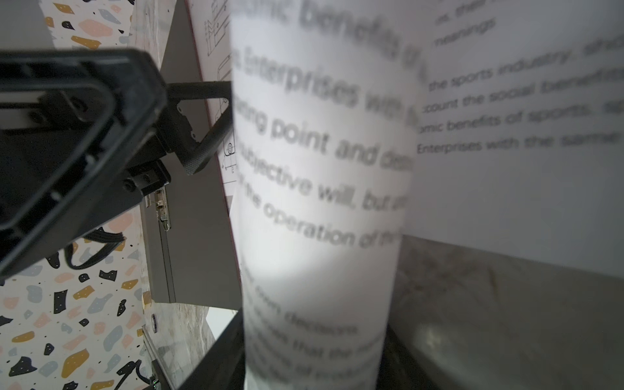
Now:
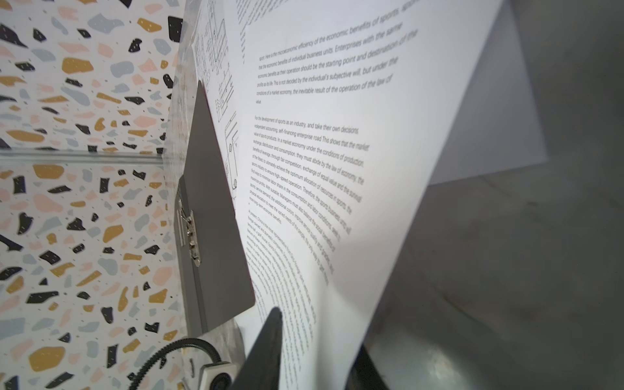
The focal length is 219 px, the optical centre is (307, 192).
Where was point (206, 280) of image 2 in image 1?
[176, 251]
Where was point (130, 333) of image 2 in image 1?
[81, 281]
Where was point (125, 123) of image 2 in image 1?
[66, 25]
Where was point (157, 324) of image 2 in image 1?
[114, 273]
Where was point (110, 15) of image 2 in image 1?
out of view
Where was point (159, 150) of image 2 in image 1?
hidden
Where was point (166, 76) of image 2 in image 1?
out of view
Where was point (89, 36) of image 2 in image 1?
out of view
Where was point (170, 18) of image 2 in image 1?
out of view
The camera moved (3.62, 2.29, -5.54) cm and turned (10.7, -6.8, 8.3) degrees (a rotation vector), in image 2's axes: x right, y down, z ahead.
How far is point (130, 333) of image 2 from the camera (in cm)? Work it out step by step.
Same point in image 1: (81, 281)
Lens distortion: small, but non-square pixels can throw off triangulation
Depth by eye ≈ 67.1 cm
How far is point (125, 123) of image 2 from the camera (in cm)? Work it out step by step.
Same point in image 1: (66, 25)
Lens distortion: small, but non-square pixels can throw off triangulation
Depth by eye ≈ 66.8 cm
